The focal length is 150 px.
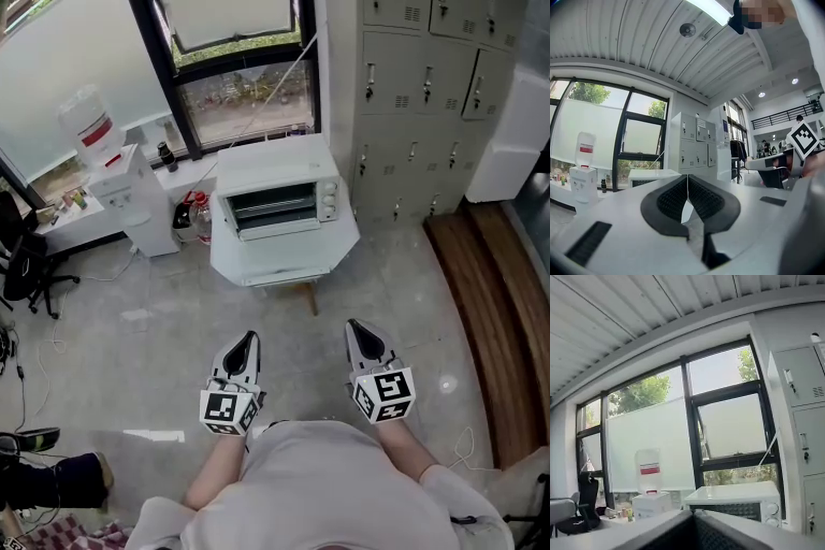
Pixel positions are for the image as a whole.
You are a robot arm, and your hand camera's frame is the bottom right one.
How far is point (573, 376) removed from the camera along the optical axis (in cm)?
283.6

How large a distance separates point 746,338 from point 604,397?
2.692m

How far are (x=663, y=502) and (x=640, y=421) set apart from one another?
1.396 m

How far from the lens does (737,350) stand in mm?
2058

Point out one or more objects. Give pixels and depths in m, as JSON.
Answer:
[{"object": "oven", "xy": [740, 505], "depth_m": 0.565}]

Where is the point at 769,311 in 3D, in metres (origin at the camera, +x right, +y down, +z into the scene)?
(0.959, -1.248, 1.621)

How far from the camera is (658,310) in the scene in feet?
6.090

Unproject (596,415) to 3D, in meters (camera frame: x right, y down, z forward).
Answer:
(-1.879, 0.014, 2.992)

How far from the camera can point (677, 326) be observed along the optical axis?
196.2 centimetres

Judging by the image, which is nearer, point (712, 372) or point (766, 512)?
point (766, 512)

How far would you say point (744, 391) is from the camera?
180.6 cm

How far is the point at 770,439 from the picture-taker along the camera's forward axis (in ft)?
5.003

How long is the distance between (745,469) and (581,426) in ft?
11.378

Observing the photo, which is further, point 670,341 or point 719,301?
point 670,341

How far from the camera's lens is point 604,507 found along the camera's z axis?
2.223 m

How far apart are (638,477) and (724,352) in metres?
1.937

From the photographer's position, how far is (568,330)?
1.802m

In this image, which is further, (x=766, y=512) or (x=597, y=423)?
(x=597, y=423)
